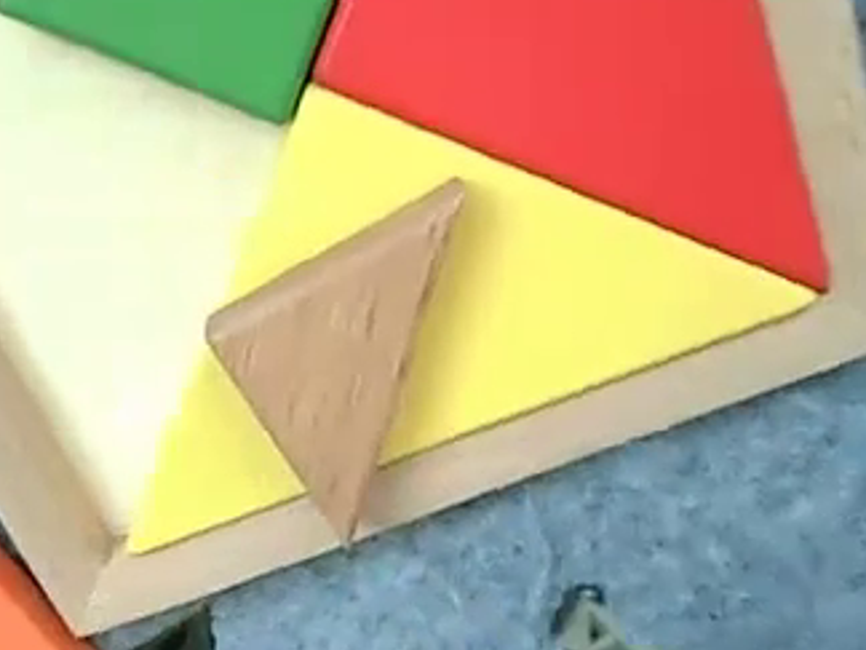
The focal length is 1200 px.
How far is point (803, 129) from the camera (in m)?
0.140
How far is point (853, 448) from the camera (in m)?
0.167
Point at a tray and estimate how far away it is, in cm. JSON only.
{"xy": [551, 442], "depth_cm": 16.0}
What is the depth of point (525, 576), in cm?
17.8
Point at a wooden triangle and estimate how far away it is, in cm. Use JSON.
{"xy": [338, 343], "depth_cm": 14.2}
